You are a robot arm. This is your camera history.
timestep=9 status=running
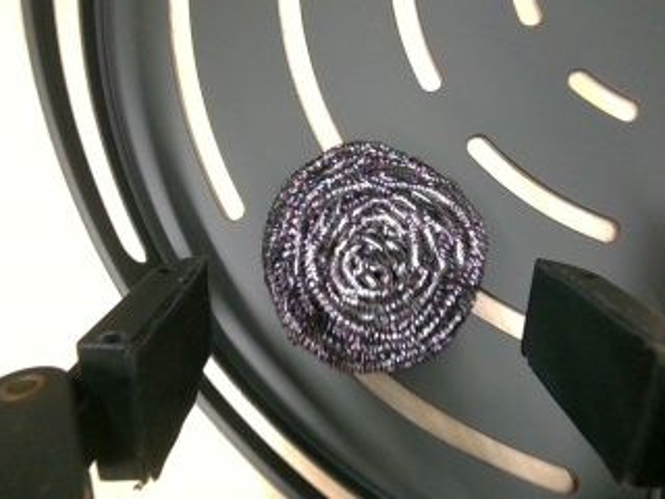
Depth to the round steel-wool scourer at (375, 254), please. 112 mm
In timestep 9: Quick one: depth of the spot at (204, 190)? 155 mm
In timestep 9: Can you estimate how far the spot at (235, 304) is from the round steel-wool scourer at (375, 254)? 61 mm
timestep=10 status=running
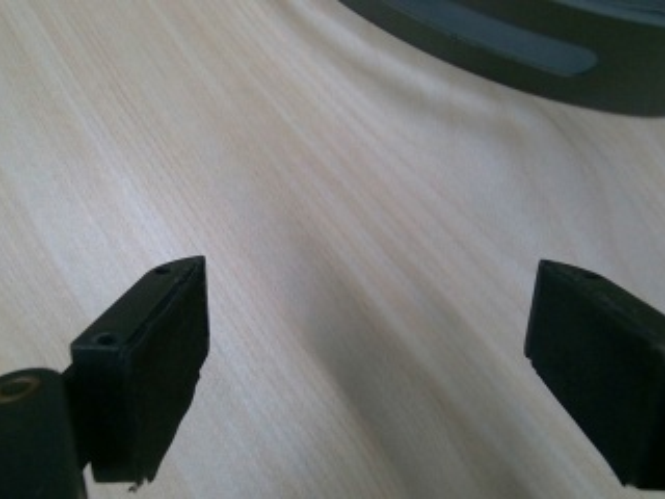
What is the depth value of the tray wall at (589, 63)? 121 mm
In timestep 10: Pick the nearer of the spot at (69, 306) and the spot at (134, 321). The spot at (134, 321)
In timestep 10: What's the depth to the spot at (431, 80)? 148 mm
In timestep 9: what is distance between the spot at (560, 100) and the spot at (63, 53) 176 mm
